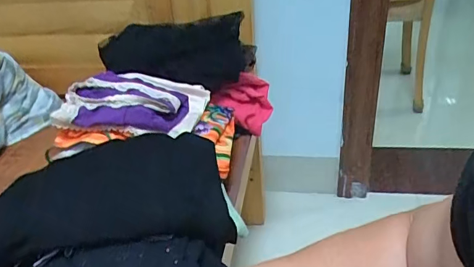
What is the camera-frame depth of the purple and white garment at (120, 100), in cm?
64.3
